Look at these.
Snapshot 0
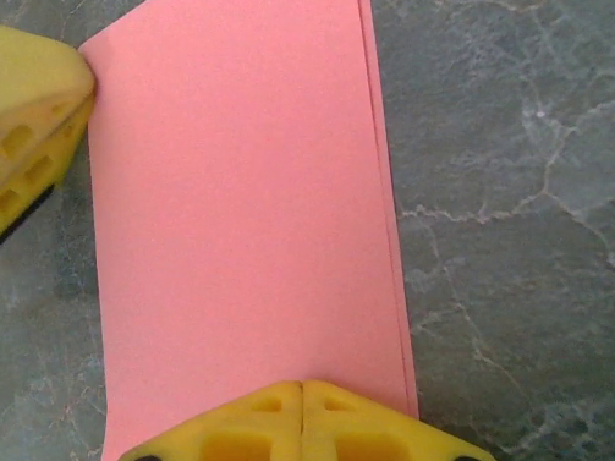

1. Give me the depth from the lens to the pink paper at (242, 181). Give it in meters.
0.087 metres.
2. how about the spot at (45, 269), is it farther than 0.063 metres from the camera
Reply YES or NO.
YES.
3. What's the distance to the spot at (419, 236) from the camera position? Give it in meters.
0.065 metres.
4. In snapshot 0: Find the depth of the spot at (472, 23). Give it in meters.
0.060 metres.
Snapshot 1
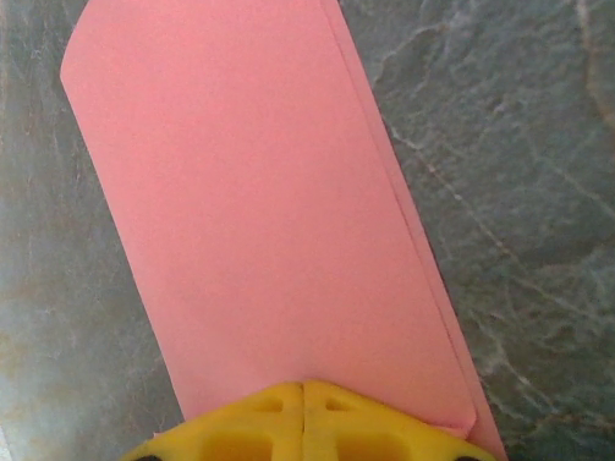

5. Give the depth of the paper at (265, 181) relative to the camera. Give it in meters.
0.087 metres.
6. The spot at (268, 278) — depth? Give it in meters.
0.093 metres.
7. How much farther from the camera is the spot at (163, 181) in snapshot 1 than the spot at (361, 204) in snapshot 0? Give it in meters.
0.043 metres.
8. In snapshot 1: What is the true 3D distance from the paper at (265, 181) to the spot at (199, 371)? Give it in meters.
0.063 metres.
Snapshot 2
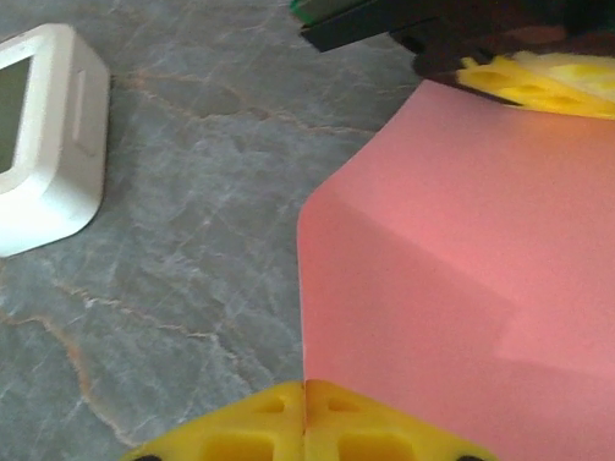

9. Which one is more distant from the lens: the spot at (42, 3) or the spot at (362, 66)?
The spot at (42, 3).
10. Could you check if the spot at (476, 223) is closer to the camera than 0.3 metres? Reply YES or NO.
YES.
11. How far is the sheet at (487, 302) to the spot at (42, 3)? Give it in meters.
0.271 metres.
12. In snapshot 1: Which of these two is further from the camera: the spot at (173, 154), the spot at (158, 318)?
The spot at (158, 318).
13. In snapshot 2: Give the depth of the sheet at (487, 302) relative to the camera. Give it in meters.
0.120 metres.
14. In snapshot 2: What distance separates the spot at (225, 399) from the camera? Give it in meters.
0.131 metres.
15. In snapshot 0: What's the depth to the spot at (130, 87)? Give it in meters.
0.106 metres.
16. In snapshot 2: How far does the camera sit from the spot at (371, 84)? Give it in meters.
0.162 metres.
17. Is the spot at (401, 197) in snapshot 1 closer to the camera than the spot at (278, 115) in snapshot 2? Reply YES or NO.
YES.
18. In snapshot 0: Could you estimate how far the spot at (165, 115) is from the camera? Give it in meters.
0.099 metres.
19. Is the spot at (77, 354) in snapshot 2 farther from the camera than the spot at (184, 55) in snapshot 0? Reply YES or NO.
YES.
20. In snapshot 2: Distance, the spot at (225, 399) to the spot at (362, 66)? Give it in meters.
0.117 metres.
